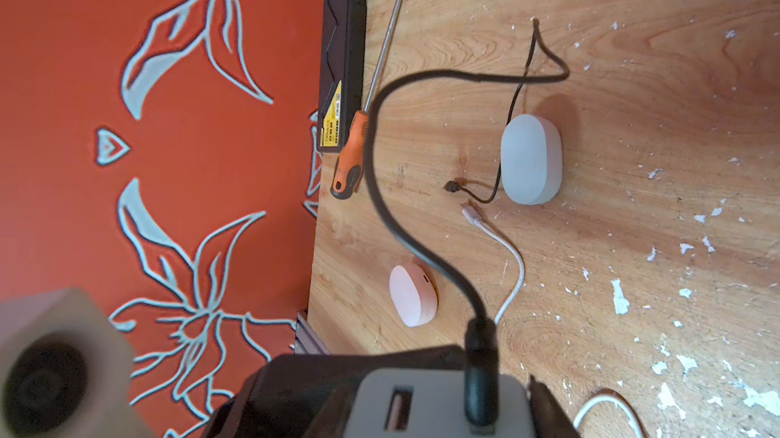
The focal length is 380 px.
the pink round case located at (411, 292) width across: 1.8 inches.
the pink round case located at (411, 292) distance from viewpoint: 14.4 inches.
